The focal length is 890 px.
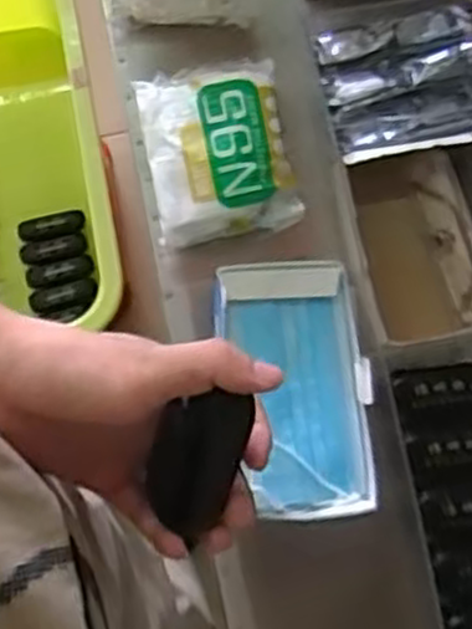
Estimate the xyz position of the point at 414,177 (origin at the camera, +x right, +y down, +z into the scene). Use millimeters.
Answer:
(154, -120, 764)

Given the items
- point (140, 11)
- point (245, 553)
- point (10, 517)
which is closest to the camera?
point (10, 517)

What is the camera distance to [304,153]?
0.756 meters

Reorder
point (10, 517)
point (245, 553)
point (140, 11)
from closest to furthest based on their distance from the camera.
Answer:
point (10, 517) < point (140, 11) < point (245, 553)

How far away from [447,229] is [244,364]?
1.343 ft

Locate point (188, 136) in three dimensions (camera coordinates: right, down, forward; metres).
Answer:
(-0.039, -0.147, 0.715)

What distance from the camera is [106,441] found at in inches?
17.74

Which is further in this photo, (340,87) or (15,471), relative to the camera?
(340,87)

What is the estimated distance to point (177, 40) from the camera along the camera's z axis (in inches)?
30.86

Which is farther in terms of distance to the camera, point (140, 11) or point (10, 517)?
point (140, 11)

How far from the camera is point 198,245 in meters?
0.750

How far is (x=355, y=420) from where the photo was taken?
696mm

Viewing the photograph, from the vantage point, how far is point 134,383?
39.4 cm

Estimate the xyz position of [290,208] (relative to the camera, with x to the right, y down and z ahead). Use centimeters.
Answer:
(4.5, -8.9, 72.9)

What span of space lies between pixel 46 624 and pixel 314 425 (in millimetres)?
366

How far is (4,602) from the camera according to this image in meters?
0.361

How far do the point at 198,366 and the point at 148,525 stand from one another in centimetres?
10.2

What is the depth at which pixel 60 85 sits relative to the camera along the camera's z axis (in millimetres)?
1279

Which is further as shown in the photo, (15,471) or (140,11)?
(140,11)

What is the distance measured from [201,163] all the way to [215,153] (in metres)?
0.014

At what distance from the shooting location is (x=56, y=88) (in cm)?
128.9

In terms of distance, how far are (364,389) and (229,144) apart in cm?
21.8

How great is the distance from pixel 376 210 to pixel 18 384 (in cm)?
45.4
